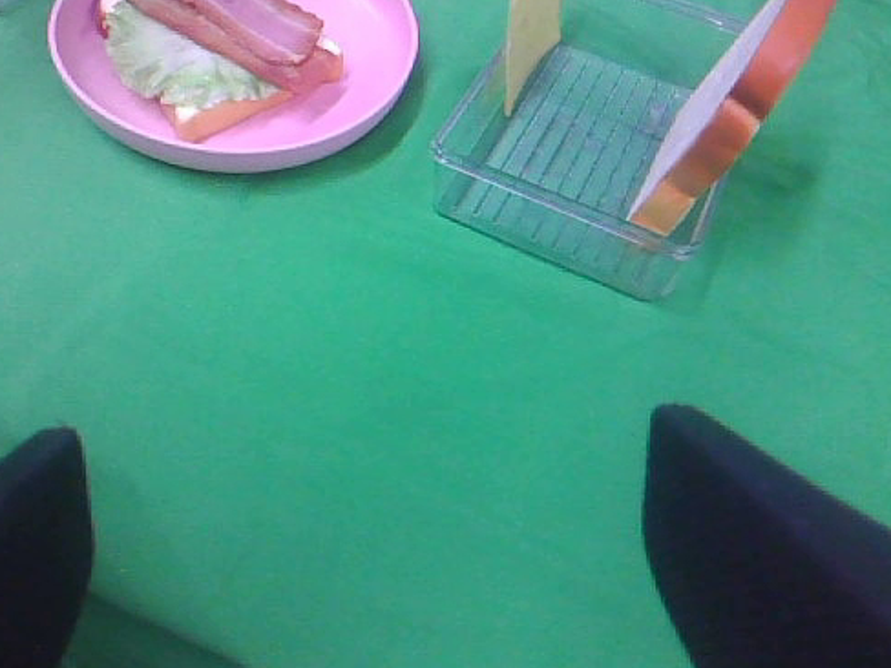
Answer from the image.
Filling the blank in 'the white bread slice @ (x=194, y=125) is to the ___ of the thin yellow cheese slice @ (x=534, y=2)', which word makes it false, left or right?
right
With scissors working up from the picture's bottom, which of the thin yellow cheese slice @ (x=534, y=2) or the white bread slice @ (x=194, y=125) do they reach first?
the white bread slice
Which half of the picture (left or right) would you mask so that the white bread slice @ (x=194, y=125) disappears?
left
